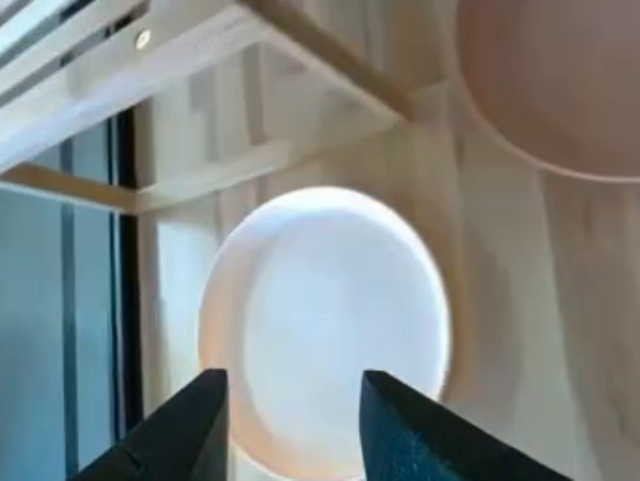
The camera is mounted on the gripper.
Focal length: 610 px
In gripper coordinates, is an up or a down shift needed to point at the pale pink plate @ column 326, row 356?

down

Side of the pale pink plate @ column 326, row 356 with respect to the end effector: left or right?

right

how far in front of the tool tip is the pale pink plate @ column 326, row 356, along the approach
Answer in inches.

10.1

